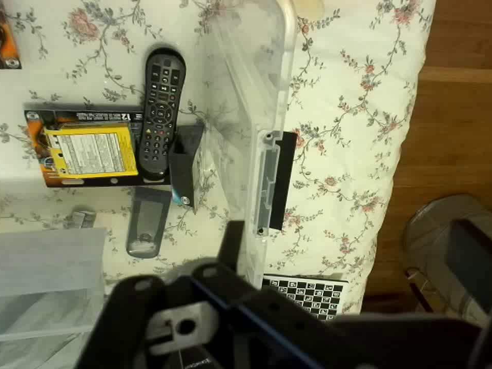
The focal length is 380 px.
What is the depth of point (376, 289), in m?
2.39
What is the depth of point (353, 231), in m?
0.79
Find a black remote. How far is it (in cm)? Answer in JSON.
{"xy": [165, 63], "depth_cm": 50.4}
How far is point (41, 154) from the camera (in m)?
0.55
